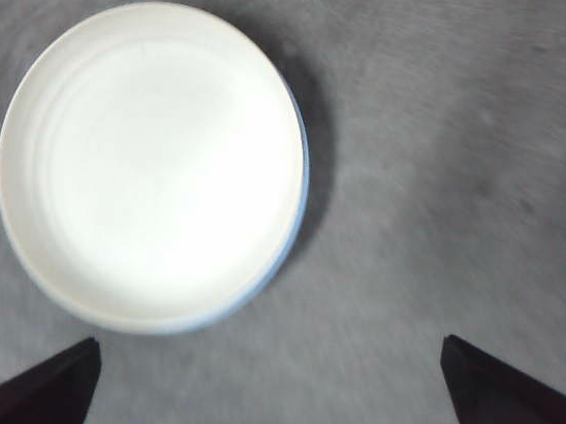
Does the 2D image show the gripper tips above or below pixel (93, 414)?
above

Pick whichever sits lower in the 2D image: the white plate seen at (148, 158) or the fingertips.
the fingertips

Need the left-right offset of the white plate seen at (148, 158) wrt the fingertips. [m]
left: 0.083 m

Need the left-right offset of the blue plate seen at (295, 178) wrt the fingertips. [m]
right: 0.014 m

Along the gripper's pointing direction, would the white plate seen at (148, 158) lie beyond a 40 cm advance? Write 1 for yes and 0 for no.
0

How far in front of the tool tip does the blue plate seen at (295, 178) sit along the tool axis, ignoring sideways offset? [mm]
160 mm

